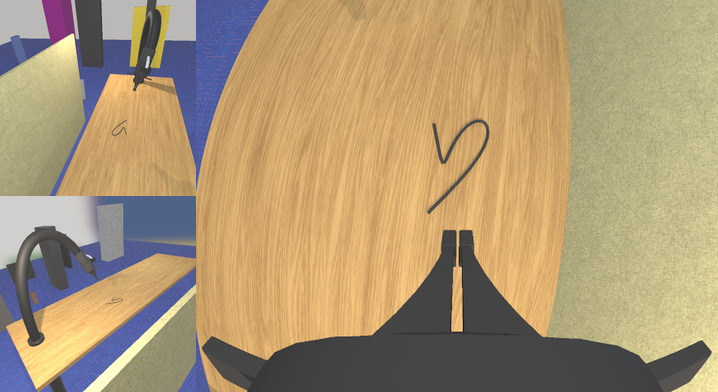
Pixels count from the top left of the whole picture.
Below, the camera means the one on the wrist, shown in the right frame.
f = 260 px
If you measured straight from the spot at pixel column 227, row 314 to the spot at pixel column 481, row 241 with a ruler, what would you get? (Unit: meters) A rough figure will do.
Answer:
Around 0.37 m.
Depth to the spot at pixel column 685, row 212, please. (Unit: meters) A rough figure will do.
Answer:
Around 0.41 m.
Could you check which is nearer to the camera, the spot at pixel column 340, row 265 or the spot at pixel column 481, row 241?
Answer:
The spot at pixel column 340, row 265.
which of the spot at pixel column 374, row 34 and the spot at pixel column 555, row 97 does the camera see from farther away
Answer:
The spot at pixel column 555, row 97.
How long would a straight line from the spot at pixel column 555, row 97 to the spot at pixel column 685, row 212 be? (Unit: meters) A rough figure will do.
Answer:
Around 0.40 m.
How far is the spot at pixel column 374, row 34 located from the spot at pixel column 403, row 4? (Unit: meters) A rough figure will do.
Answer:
Around 0.08 m.
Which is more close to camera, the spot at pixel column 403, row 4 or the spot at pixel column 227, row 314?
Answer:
The spot at pixel column 227, row 314.
